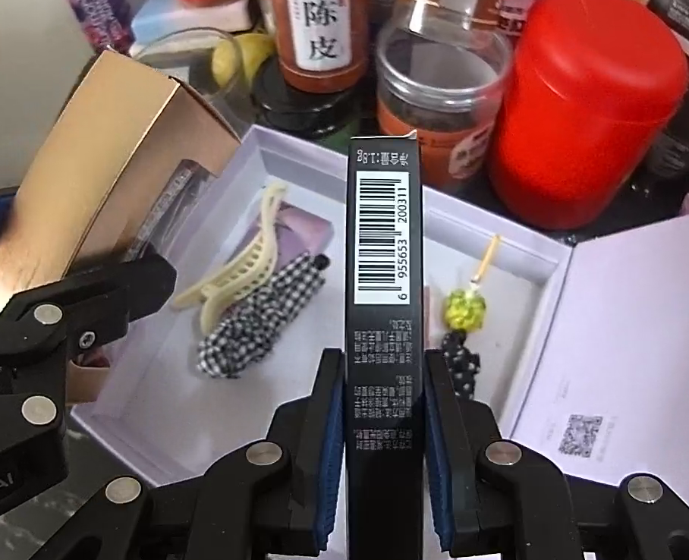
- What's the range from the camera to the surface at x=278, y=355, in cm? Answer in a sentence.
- From where the picture was taken, the surface at x=278, y=355 is about 29.3cm away.
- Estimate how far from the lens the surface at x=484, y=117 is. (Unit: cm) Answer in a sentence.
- The range from the camera to the surface at x=484, y=117 is 25.9cm.
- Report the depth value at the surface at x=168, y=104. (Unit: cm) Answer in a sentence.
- From the viewpoint of this photo, the surface at x=168, y=104 is 10.7cm away.
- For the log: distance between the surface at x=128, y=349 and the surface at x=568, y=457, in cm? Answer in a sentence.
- The segment joining the surface at x=128, y=349 and the surface at x=568, y=457 has a length of 24.8cm.
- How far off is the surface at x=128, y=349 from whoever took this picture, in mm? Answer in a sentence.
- The distance from the camera to the surface at x=128, y=349 is 267mm.
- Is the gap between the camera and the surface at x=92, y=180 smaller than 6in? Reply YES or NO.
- YES
